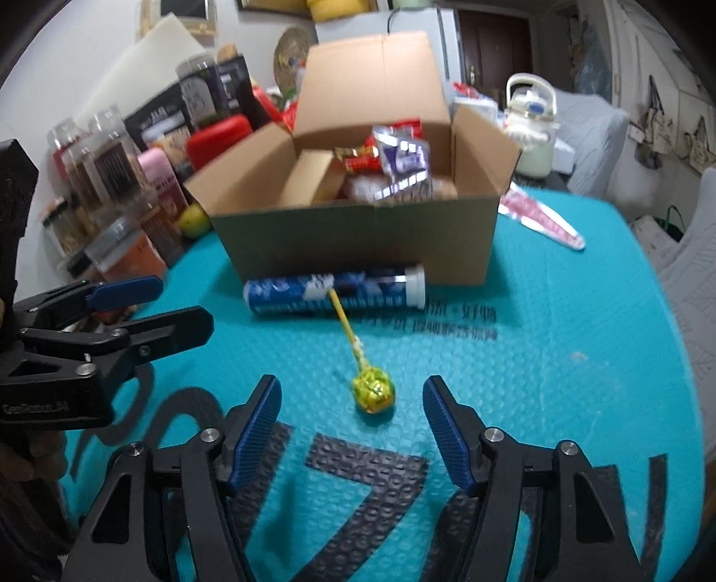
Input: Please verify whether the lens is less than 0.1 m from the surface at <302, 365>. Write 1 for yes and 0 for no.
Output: 0
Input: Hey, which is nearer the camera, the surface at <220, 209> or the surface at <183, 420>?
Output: surface at <183, 420>
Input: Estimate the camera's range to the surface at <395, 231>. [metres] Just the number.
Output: 0.185
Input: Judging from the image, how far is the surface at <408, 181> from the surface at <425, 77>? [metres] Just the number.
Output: 0.263
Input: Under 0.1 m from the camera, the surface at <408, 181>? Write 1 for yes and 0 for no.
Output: 0
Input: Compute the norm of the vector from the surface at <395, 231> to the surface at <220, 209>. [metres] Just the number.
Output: 0.158
